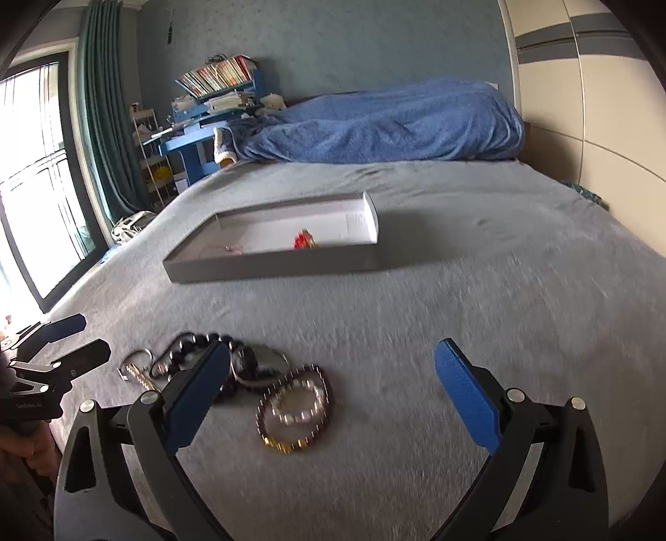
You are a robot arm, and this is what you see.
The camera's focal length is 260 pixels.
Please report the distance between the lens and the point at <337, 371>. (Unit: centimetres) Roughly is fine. 19 cm
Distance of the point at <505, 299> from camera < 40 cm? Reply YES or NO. YES
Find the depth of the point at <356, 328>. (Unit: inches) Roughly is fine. 9 in
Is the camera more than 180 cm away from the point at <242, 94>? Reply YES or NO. NO
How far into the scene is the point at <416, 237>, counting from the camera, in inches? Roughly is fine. 14 in
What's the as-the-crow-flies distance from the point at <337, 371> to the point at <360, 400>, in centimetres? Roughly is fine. 3 cm
